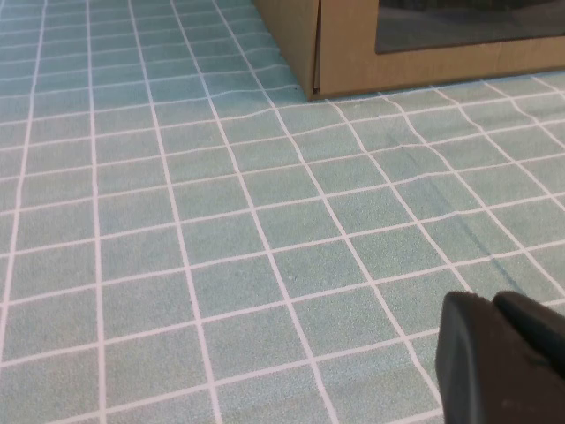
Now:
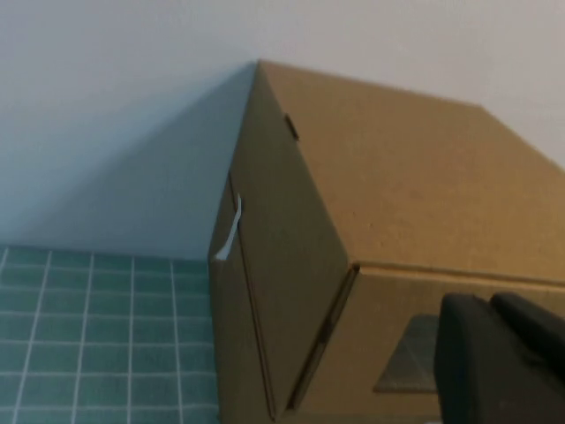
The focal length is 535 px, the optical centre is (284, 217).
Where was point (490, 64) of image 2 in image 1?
out of view
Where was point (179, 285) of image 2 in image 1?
out of view
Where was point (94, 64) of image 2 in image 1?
out of view
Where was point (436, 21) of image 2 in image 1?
out of view
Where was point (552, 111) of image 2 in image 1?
out of view
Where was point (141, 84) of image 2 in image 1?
out of view
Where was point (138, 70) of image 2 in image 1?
out of view
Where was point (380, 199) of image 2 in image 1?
out of view
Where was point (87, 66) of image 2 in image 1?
out of view
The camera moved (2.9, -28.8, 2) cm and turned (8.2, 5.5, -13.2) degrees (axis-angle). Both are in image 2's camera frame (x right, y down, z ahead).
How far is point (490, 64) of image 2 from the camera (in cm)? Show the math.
In image 1: out of view, so can't triangulate
Estimated depth ~ 59.4 cm
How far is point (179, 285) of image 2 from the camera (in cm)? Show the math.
In image 1: out of view, so can't triangulate
Estimated depth ~ 66.6 cm
